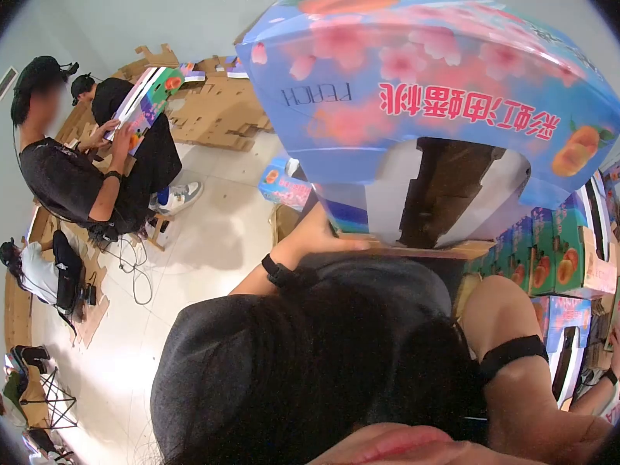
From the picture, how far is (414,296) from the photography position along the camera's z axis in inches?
15.49

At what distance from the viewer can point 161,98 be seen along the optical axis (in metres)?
0.720

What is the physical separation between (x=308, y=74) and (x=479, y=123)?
0.316 ft

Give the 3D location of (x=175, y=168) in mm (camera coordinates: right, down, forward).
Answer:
(-672, -317, 1023)

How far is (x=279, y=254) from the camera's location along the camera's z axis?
396mm

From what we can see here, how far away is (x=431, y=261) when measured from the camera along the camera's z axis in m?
0.435

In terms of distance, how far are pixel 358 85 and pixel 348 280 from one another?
0.340m

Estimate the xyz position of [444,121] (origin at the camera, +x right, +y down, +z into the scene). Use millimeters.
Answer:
(74, -60, 105)

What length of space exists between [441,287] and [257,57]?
468 mm

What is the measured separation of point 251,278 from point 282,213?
0.195 metres

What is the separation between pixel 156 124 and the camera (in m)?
0.773

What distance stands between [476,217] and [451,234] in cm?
6.1

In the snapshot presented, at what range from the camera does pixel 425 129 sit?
4.47 inches

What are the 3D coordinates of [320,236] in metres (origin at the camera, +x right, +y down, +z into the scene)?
(0.016, 0.007, 0.369)

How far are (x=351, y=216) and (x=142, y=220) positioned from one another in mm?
940

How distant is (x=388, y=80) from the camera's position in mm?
92

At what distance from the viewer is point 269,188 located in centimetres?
78.5

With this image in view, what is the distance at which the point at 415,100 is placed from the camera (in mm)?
99
